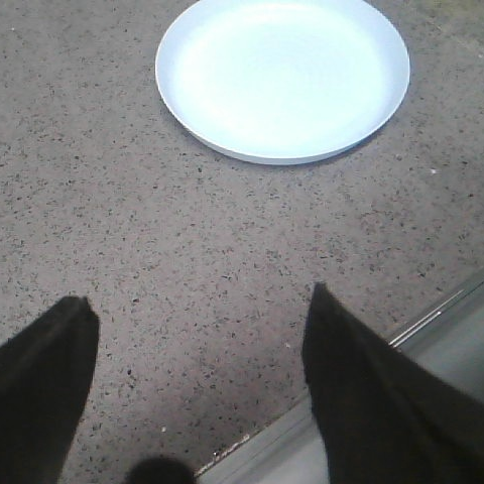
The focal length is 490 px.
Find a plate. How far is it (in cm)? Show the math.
Location: (274, 81)
Edges: (156, 82), (407, 82)
Span in pixels = 407 - 156 = 251 px
Real span ~ 17.8 cm
Depth = focal length * real span / span in pixels = 490 * 17.8 / 251 = 34.7 cm
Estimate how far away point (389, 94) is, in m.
0.351
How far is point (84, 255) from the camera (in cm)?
31.3
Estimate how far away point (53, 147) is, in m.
0.360
